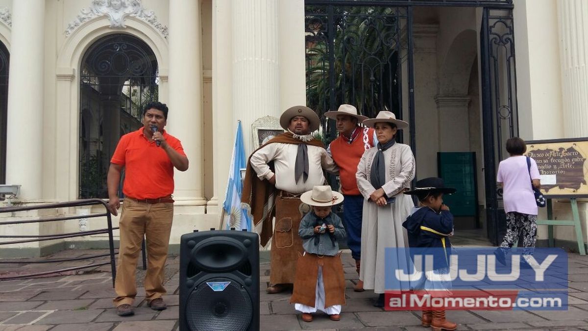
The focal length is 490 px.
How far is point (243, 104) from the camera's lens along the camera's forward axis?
7.00 m

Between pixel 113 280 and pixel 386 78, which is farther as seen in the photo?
pixel 386 78

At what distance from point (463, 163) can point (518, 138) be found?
6.23 meters

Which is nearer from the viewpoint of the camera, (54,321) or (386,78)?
(54,321)

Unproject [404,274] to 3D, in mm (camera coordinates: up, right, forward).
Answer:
(-960, 971, 4289)

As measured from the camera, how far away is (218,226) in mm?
7520

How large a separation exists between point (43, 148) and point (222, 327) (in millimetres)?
6621

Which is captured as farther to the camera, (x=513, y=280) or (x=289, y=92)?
(x=289, y=92)

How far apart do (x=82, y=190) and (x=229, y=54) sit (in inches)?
144

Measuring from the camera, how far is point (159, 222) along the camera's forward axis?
4.38m

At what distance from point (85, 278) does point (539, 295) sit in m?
5.11

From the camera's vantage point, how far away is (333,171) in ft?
16.8

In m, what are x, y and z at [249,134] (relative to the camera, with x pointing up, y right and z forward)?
(0.44, -0.63, 6.91)

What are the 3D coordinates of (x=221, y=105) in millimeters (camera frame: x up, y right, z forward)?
(925, -1118, 7547)

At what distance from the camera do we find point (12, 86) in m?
8.10

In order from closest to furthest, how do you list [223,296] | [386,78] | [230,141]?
[223,296] < [230,141] < [386,78]

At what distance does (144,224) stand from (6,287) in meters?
2.47

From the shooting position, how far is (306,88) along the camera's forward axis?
26.6 feet

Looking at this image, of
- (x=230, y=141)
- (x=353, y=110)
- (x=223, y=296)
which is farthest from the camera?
(x=230, y=141)

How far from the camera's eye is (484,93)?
28.4ft

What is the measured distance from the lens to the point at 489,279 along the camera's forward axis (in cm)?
548

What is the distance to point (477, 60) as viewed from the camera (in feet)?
41.5

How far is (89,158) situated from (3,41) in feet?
8.28
